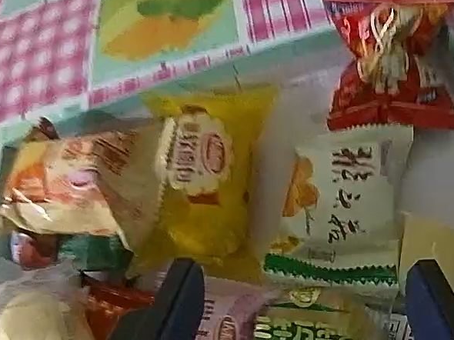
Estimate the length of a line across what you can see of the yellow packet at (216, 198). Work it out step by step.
Physical size ≈ 8.3 cm
Opposite edges: (210, 92), (220, 261)
Size in the image = √((220 − 210)² + (261 − 92)²) = 169 px
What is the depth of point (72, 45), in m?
0.34
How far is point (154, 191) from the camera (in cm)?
20.6
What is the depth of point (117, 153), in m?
0.20
